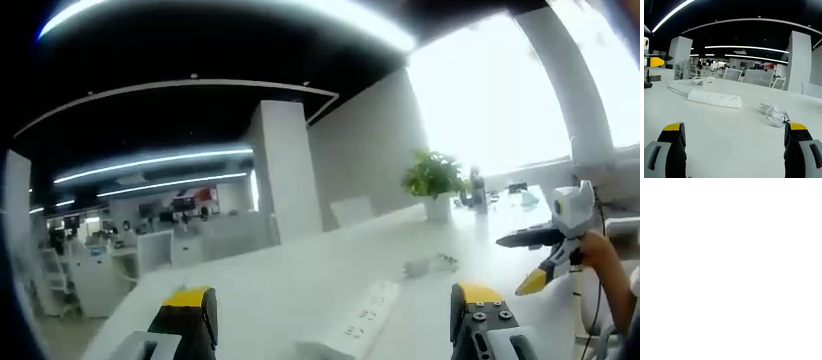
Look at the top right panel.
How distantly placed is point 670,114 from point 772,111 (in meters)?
0.304

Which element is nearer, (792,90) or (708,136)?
(708,136)

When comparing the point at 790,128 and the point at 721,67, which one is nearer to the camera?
the point at 790,128

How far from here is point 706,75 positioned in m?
2.981

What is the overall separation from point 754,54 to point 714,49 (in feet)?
7.441

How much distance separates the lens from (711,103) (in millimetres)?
317

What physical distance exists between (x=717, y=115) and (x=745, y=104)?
0.518ft

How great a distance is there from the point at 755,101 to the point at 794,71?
2.443m

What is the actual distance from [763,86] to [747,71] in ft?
1.551

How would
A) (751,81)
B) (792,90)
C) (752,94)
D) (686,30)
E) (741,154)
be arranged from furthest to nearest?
(686,30), (792,90), (751,81), (752,94), (741,154)

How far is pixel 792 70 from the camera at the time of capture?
2136 mm

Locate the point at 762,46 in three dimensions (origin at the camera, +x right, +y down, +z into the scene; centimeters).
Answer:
(153.3, -220.3, 405.3)

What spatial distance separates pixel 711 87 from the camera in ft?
1.977

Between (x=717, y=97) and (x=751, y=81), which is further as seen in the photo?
(x=751, y=81)

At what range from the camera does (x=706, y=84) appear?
0.687 metres

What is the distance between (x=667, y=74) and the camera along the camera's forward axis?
5.566 ft

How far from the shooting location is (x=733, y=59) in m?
4.974

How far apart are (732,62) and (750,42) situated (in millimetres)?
1564

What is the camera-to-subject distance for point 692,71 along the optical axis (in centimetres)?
335.7

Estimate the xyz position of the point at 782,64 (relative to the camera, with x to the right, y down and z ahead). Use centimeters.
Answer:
(268.1, -129.3, 417.6)

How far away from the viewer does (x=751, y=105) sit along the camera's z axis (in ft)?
1.194

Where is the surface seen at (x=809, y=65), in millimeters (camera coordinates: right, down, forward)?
(2265, -666, 1848)

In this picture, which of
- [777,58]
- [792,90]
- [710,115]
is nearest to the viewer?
[710,115]
